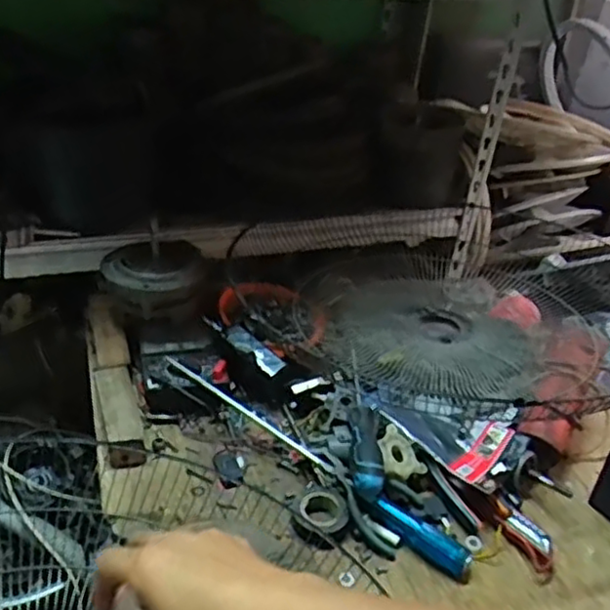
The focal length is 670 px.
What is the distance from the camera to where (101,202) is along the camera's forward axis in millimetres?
904

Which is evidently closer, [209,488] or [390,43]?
[209,488]

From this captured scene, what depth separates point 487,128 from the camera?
108.9 cm

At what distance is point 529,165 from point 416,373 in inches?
21.95

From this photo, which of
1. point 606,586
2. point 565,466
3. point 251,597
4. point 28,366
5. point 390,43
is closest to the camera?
point 251,597

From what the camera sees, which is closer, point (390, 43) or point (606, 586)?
point (606, 586)

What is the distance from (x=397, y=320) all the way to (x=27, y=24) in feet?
2.315

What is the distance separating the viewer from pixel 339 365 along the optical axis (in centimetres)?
80.8

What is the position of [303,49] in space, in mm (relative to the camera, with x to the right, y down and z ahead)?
(-4, -497, 1285)

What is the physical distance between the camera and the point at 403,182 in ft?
3.643

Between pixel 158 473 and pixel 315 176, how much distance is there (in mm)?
595

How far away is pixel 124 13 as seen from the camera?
3.439 ft

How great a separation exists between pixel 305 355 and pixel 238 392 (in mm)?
98

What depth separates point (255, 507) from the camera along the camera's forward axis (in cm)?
69.9

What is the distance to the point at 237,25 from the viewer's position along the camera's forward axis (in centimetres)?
117.7

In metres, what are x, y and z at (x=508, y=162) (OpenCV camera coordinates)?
(0.370, -0.259, 1.219)

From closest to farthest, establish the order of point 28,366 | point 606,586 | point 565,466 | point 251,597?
point 251,597
point 606,586
point 565,466
point 28,366

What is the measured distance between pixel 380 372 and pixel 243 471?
8.05 inches

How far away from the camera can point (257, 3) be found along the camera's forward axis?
118.9 centimetres

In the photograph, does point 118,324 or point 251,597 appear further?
point 118,324

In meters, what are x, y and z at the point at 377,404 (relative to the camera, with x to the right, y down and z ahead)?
(0.084, 0.115, 0.784)

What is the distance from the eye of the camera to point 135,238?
3.048ft

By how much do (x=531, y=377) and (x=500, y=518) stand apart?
0.625ft
